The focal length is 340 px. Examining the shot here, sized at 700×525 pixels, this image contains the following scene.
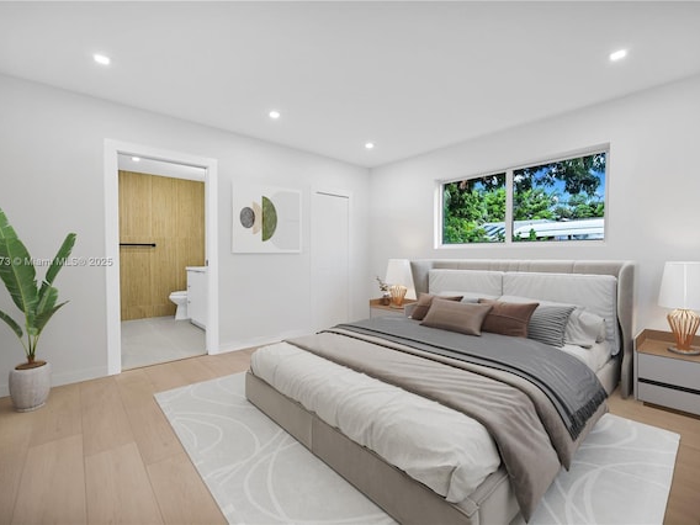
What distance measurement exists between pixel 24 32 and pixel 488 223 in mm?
4514

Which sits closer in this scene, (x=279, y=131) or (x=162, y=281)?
(x=279, y=131)

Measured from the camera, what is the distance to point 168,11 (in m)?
2.04

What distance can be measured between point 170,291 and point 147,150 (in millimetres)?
3361

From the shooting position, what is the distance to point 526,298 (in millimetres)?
3297

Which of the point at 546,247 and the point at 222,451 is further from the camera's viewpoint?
the point at 546,247

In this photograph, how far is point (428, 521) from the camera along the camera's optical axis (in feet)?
4.57

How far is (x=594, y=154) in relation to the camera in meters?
3.38

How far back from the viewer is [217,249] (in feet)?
12.9

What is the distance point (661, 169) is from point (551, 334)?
175cm

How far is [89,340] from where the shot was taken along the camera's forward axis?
3138 millimetres

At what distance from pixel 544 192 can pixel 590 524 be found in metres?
3.17

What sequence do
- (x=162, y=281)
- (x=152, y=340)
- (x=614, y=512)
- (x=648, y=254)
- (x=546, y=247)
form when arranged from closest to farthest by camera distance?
(x=614, y=512)
(x=648, y=254)
(x=546, y=247)
(x=152, y=340)
(x=162, y=281)

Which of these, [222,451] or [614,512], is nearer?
[614,512]

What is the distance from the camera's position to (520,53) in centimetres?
241

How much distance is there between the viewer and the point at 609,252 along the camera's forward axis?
3.19m

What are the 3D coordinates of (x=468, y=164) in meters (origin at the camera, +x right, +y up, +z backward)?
(1.49, 1.24, -4.27)

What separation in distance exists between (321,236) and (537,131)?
117 inches

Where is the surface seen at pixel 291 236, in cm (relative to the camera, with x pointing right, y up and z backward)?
(-80, 36, -459)

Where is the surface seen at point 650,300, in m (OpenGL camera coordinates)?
(2.61, -0.33, -2.96)

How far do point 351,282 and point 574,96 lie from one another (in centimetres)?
360

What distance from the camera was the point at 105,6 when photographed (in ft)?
6.56

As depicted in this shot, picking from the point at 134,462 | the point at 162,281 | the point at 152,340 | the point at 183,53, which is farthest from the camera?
the point at 162,281
